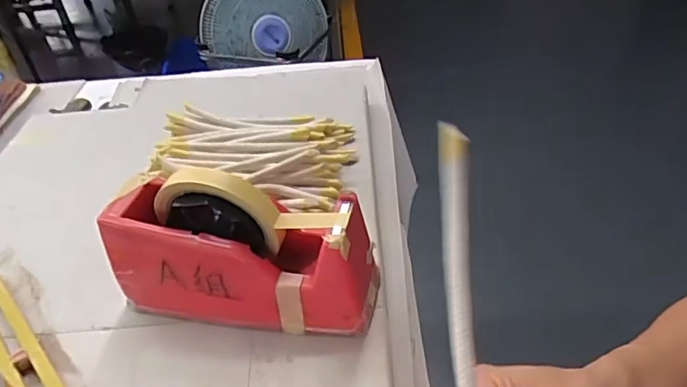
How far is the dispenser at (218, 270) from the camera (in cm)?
40.7
